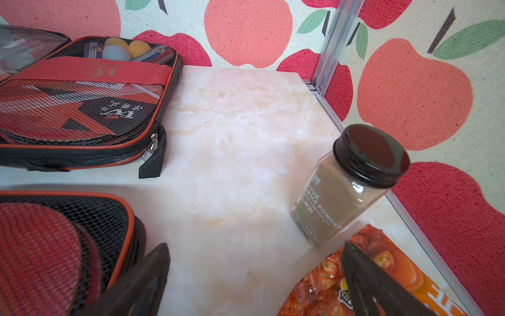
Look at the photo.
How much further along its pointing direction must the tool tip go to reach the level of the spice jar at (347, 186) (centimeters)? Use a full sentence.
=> The spice jar at (347, 186) lies ahead of the gripper tips, along the gripper axis, by 3.3 centimeters.
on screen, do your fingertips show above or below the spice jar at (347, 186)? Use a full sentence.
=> The fingertips appear below the spice jar at (347, 186) in the 2D image.
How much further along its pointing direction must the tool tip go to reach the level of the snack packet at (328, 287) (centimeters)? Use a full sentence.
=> The snack packet at (328, 287) lies ahead of the gripper tips, along the gripper axis, by 1.7 centimeters.
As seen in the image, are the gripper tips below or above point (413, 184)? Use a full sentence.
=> In the image, the gripper tips are below point (413, 184).
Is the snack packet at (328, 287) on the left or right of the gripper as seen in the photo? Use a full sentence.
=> From the hand's current position, the snack packet at (328, 287) is to the right.
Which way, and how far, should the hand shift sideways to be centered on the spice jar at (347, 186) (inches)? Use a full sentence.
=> The lateral move that lines the hand up with the spice jar at (347, 186) is 2.4 inches to the right.
